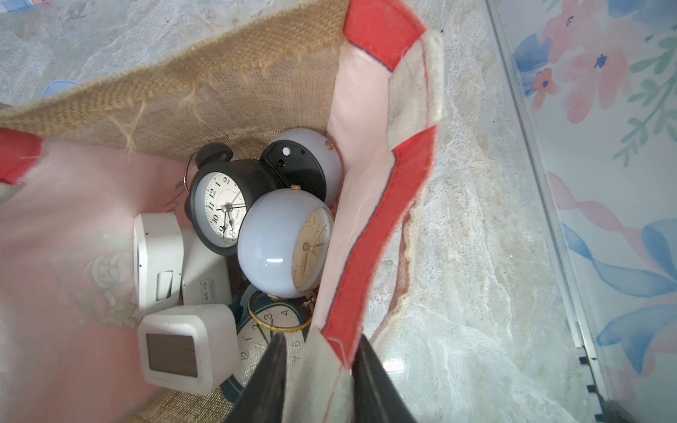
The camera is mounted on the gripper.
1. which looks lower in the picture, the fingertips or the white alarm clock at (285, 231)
The fingertips are lower in the picture.
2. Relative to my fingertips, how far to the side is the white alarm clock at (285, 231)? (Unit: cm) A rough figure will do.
Looks like 3 cm left.
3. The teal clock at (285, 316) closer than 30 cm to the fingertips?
Yes
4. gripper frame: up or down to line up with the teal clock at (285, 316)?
Move down.
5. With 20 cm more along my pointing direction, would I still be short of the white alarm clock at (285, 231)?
No
